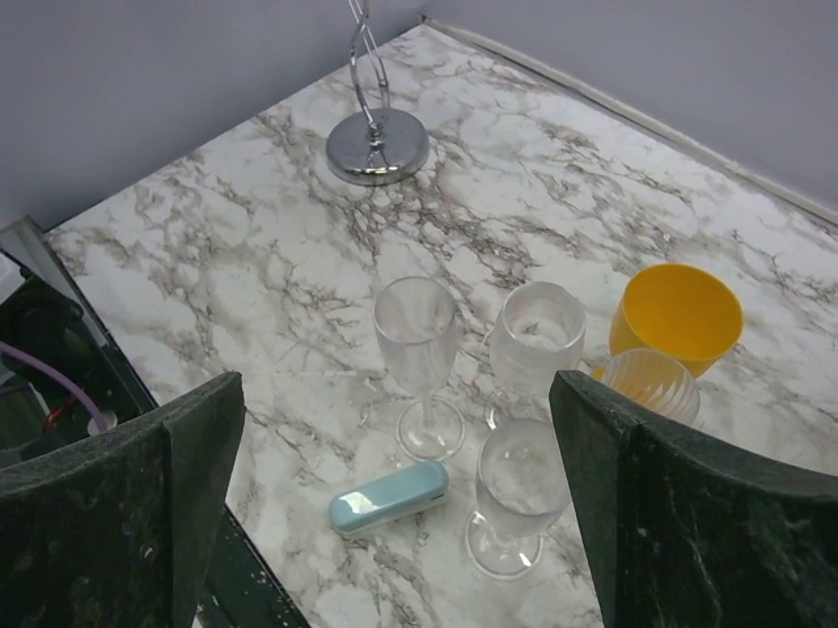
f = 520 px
- Panning which way, left or right, would be sensible if you want the yellow cup centred in the shot?
- Right
- To tow the yellow cup further from the centre of the photo, which side of it should the rope be tied to, right or left?
- Right
